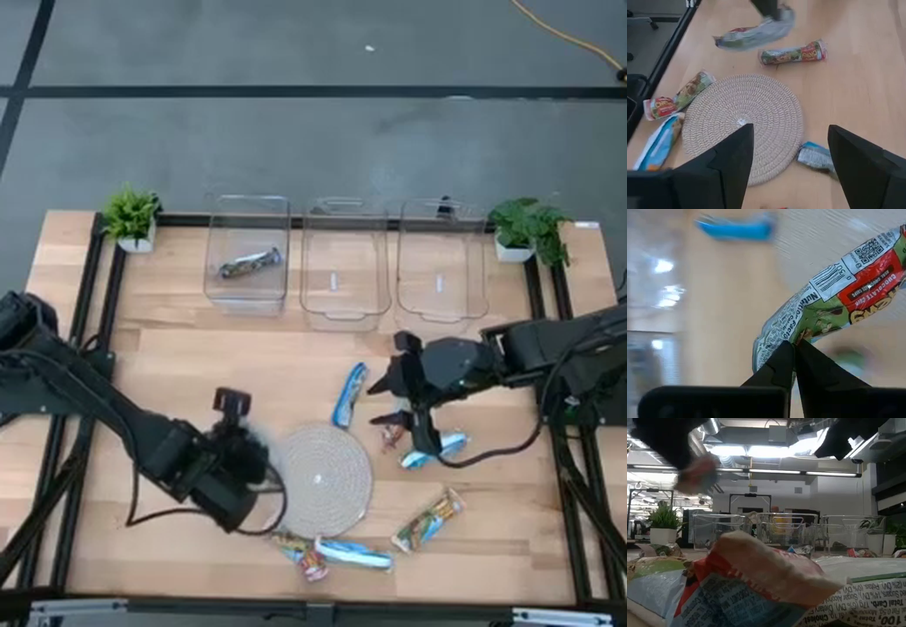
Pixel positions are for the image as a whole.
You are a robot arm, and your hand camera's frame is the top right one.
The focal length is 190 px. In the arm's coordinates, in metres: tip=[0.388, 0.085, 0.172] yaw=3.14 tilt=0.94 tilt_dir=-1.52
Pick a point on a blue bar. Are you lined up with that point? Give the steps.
Blue bar: at (816, 157)
Going straight down, the gripper lands at: (791, 189)
Gap right in the picture ≈ 0.036 m
Gap up in the picture ≈ 0.037 m
Picture right, in the arm's axes = (cos(yaw), sin(yaw)) = (cos(3.14), sin(3.14)) = (-1.000, 0.002)
Picture up, in the arm's axes = (-sin(yaw), cos(yaw)) = (-0.002, -1.000)
Move = gap right × picture right + gap up × picture up = 0.036 × (-1.000, 0.002) + 0.037 × (-0.002, -1.000) = (-0.036, -0.037) m
Goal = tip + move = (0.388, 0.085) + (-0.036, -0.037) = (0.352, 0.048) m
Distance to move = √((-0.036)² + (-0.037)²) = 0.052 m
Lined up (within 0.02 m)? 0.052 ≥ 0.02, so no
